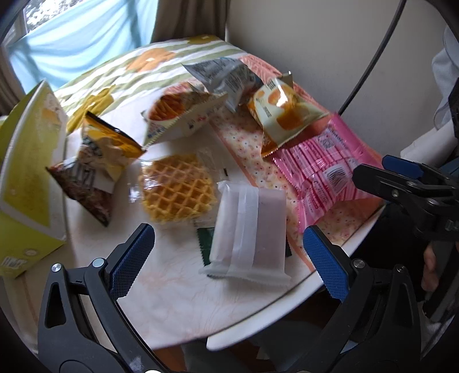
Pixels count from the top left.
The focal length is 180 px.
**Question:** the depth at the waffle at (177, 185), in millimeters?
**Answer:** 189

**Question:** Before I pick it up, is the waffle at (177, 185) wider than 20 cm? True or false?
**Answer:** false

